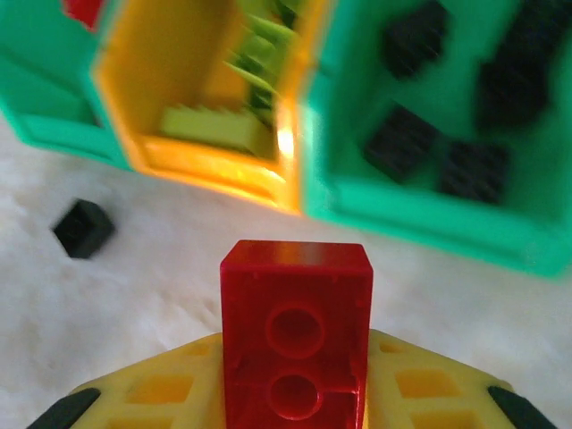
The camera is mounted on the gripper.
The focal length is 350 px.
[INFO] the point at (82, 194) depth from viewpoint: 28.7 cm.
[INFO] the point at (261, 315) depth from viewpoint: 7.5 cm.
[INFO] the point at (268, 312) depth from viewpoint: 7.5 cm.
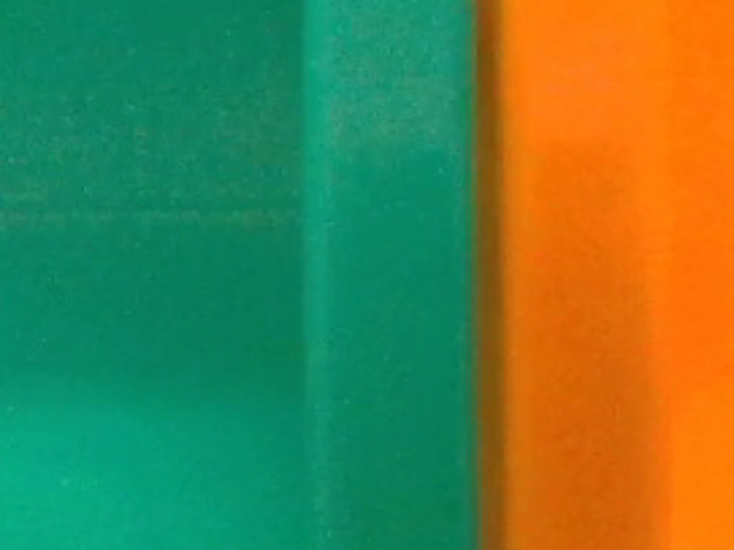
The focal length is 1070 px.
[INFO] the point at (410, 9) depth from viewpoint: 6.4 cm.
[INFO] the point at (104, 41) depth from viewpoint: 14.3 cm.
[INFO] the point at (226, 432) depth from viewpoint: 14.0 cm.
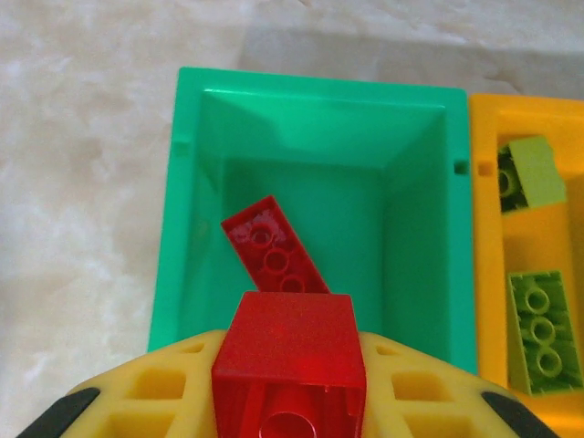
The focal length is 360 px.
[INFO] the point at (573, 310) depth from viewpoint: 21.6 cm.
[INFO] the point at (277, 392) depth from viewpoint: 7.7 cm.
[INFO] the point at (80, 27) depth from viewpoint: 22.5 cm.
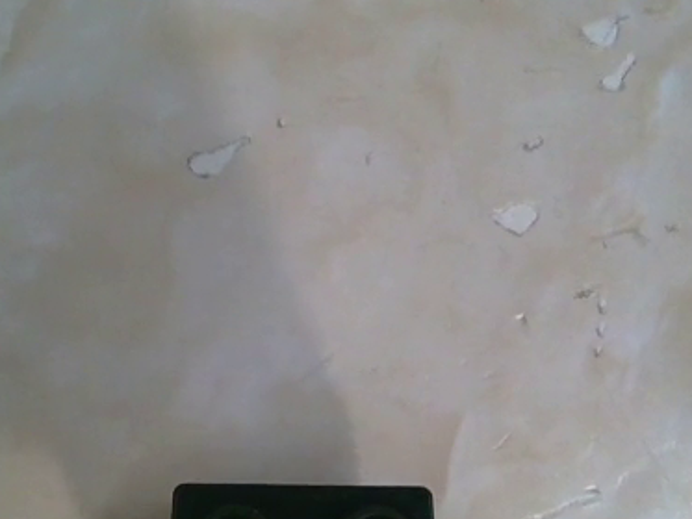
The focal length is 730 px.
[INFO] the point at (30, 178) depth from viewpoint: 12.5 cm.
[INFO] the point at (284, 351) depth from viewpoint: 11.7 cm.
[INFO] the point at (145, 17) depth from viewpoint: 14.3 cm.
